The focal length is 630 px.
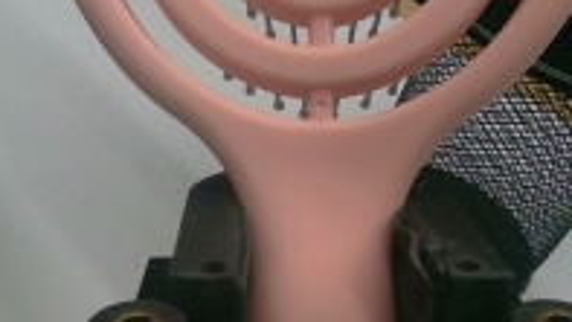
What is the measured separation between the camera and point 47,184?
0.228 m

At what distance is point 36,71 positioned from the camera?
28.1cm

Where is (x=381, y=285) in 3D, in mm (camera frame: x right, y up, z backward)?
(12, -16, -78)

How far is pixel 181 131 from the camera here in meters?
0.279

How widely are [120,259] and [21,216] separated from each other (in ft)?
0.123

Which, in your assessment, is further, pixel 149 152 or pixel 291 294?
pixel 149 152

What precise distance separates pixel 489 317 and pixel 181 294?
0.109 ft

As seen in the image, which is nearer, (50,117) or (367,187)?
(367,187)

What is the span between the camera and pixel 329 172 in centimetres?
7.8

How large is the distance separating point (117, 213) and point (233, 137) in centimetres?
16.2

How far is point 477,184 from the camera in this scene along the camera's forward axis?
0.713ft

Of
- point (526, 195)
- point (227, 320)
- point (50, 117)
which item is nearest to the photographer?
point (227, 320)

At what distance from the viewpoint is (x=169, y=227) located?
0.754ft

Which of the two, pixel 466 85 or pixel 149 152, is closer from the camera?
pixel 466 85

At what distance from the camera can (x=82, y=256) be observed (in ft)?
0.676

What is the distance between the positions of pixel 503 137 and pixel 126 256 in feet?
0.429

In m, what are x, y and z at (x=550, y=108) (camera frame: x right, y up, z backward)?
(0.080, 0.016, -0.196)

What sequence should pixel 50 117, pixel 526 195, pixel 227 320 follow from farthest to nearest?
1. pixel 50 117
2. pixel 526 195
3. pixel 227 320

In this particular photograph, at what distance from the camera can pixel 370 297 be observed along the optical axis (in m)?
0.078

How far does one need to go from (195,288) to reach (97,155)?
0.197 m

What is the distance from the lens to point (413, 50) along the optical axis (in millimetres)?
76

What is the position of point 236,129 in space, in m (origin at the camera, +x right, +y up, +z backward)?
(-0.006, 0.004, -0.076)

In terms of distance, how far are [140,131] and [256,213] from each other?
20.2cm
